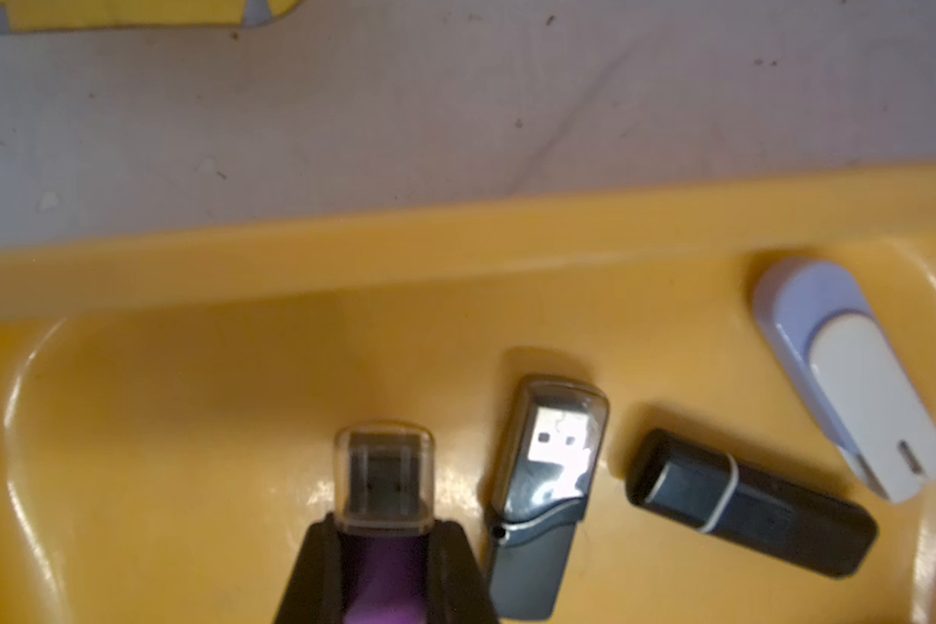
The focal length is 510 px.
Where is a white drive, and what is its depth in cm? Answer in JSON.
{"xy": [855, 381], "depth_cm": 10.5}
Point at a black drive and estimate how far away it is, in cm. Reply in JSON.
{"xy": [752, 504], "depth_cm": 11.1}
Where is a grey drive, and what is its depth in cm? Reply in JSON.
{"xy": [543, 500], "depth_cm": 11.1}
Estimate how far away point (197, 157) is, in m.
0.106
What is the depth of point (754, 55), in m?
0.103
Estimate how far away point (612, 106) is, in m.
0.104
